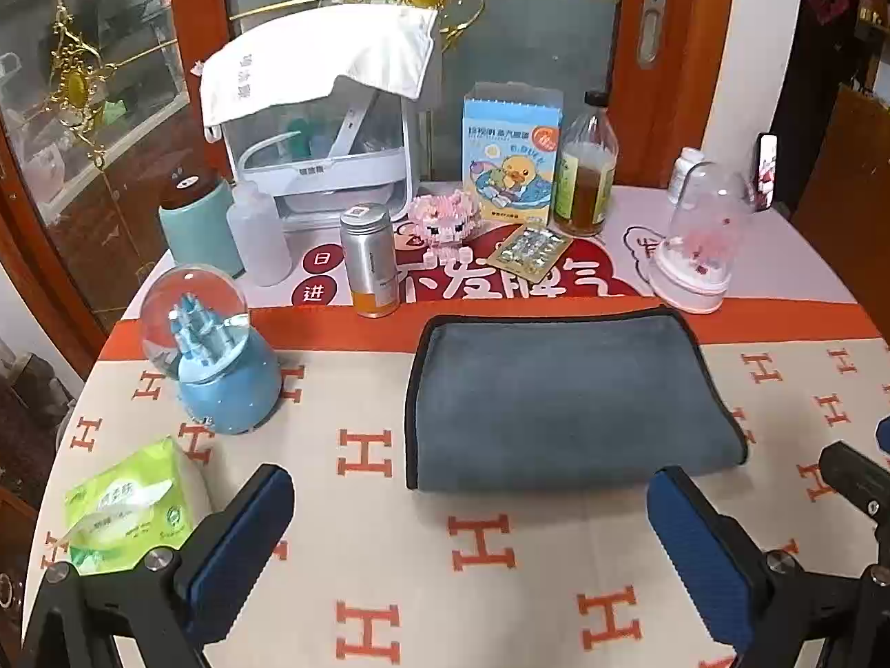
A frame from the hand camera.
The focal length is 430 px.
gripper aperture needed for the silver can (mm)? Number only. -> 50
Camera-to-towel at <286, 61> range (mm)? Number only. -> 370
Distance from camera: which is greater, the blue snow globe or the silver can? -> silver can
